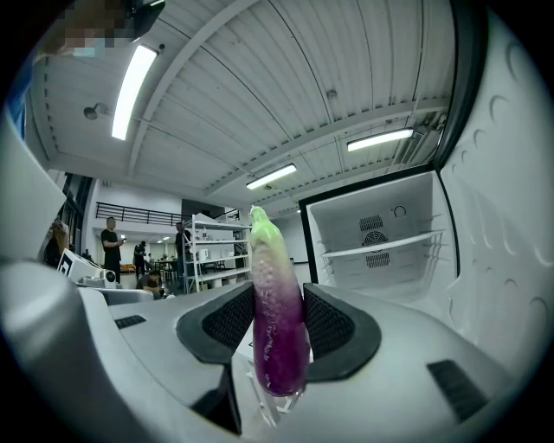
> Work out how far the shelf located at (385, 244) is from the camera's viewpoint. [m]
0.311
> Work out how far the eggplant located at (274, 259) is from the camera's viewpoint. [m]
0.093
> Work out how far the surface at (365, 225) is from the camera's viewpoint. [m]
0.460
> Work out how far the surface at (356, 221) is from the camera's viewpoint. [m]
0.480
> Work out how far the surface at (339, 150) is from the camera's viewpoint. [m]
2.488
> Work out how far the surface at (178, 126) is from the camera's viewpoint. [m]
1.359
